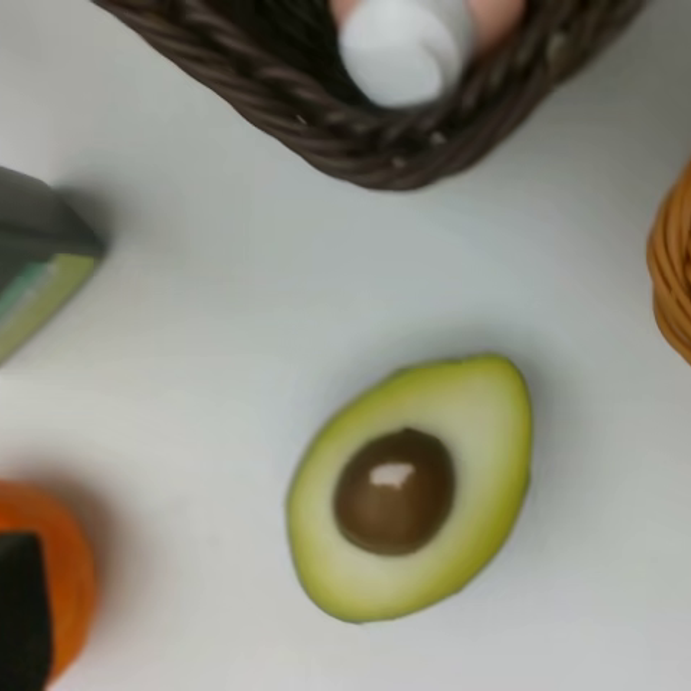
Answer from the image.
1. How should I move — left/right, up/down — so the gripper aims at the pink bottle at pixel [406, 49] in mm? Use signs: + is right and down.
4, -61
2. Operator question: how far should I jog the arm left/right and up/down to center on the dark olive-brown basket at pixel [265, 53] in mm? Use signs: + is right and down.
-28, -60
3. How far in front of the tool tip does the pink bottle at pixel [406, 49] sit along the gripper's axis, ignoring sideways offset in mm?
112
4. How far does the camera sit from the dark olive-brown basket at pixel [265, 53] in mm?
204
